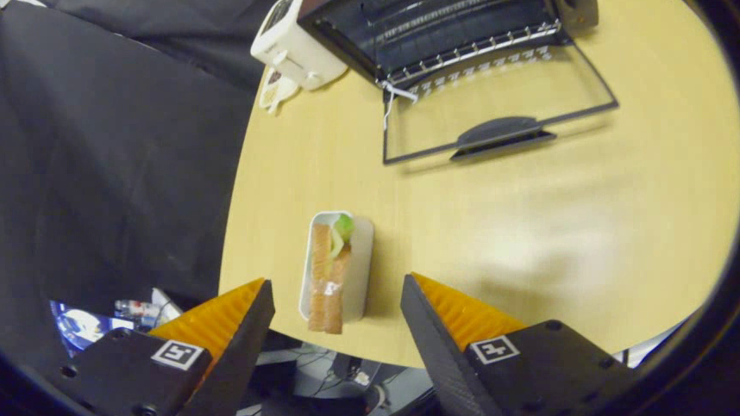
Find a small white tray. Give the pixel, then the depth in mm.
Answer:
[365,262], 310 mm

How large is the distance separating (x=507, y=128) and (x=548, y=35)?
0.540 ft

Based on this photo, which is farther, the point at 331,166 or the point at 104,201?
the point at 104,201

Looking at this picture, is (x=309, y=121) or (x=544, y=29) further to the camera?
(x=309, y=121)

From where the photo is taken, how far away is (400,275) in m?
0.30

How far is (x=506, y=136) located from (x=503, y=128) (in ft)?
0.04

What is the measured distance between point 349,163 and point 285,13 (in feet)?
1.06

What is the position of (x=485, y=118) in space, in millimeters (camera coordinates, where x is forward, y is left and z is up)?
(296, -141, 117)

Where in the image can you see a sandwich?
(328, 279)

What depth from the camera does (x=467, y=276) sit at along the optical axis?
25.6 centimetres

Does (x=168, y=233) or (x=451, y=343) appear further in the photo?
(x=168, y=233)

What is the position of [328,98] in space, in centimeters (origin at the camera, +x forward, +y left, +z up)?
(48.6, 7.7, 23.8)

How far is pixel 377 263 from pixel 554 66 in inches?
13.94

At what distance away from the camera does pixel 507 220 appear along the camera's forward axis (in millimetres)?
255

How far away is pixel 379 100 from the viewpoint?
0.41 m

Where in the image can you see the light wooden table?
[640, 201]

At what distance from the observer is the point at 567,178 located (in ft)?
0.75

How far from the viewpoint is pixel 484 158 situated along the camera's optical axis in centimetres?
29.0

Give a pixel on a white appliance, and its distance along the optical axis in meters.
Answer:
(295, 42), 0.340 meters

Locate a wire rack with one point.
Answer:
(467,42)

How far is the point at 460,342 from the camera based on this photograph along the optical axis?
0.09m

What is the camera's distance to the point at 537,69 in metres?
0.26
